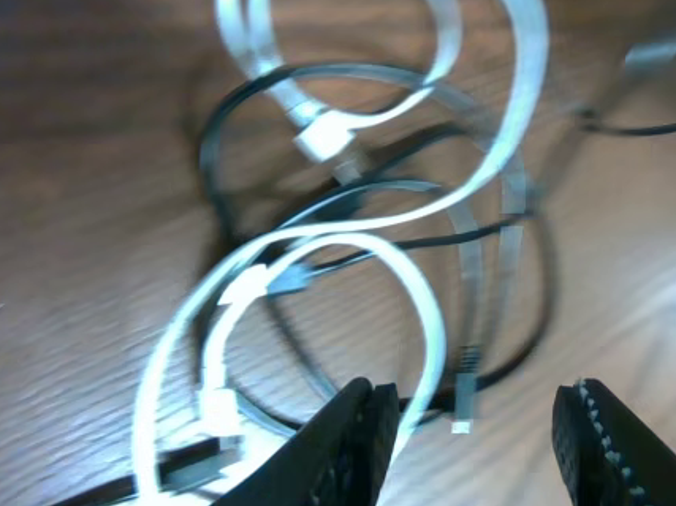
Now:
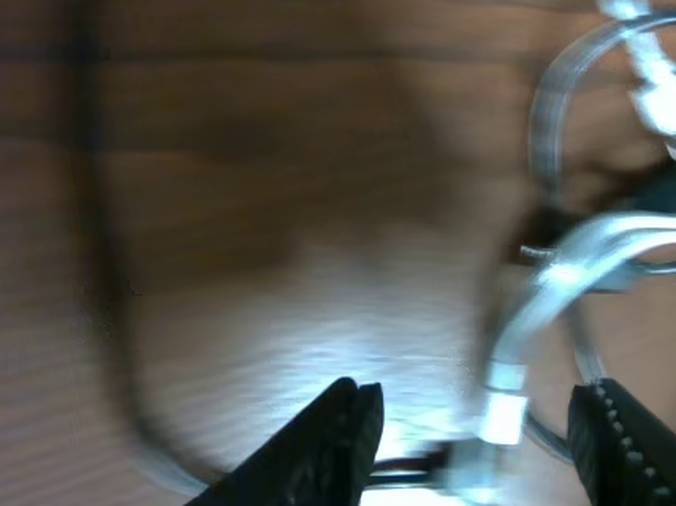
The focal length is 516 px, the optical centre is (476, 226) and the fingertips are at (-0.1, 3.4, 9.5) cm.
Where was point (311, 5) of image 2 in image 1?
out of view
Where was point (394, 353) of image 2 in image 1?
[104, 383]
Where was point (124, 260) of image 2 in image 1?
out of view
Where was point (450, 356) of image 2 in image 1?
[161, 374]
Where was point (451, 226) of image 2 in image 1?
[141, 264]
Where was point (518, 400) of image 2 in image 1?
[228, 395]
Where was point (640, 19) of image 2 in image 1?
[277, 72]
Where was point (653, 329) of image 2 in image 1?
[351, 316]
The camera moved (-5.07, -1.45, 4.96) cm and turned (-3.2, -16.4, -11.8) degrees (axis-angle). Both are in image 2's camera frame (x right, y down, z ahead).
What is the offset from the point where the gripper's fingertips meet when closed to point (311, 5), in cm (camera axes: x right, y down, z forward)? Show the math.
In image 1: out of view, so can't triangulate
Depth by eye ≈ 12.0 cm
Right of the camera = (x - centre x) * depth / focal length = (311 - 476) * 12.0 / 516 = -3.8 cm
Down from the camera = (y - centre y) * depth / focal length = (5 - 226) * 12.0 / 516 = -5.1 cm
Offset = (right, down, depth) - fingertips = (-3.8, -5.1, 12.0) - (-0.1, 3.4, 9.5) = (-3.7, -8.5, 2.5) cm
Between the fingers? no
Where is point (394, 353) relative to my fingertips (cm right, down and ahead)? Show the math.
In image 1: (104, 383)
Lens distortion: small
With the camera's turn undone = (104, 383) rotated by (3.2, 16.4, 11.8) degrees = (280, 279)
Disparity in x = 280 - 394 = -114 px
Pixels from centre = 280 - 476 = -196 px
Depth = (focal length * move right - pixels from centre * move ahead) / disparity = (516 * (-5.07) - (-196) * 4.96) / (-114) = (-2616.12 - (-972.16)) / (-114) = -1643.96 / (-114) = 14.4 cm
Right of the camera = (x - centre x) * depth / focal length = (394 - 476) * 14.4 / 516 = -2.3 cm
Down from the camera = (y - centre y) * depth / focal length = (353 - 226) * 14.4 / 516 = 3.5 cm
Offset = (right, down, depth) - fingertips = (-2.3, 3.5, 14.4) - (-0.1, 3.4, 9.5) = (-2.2, 0.1, 4.9) cm
Between the fingers? no
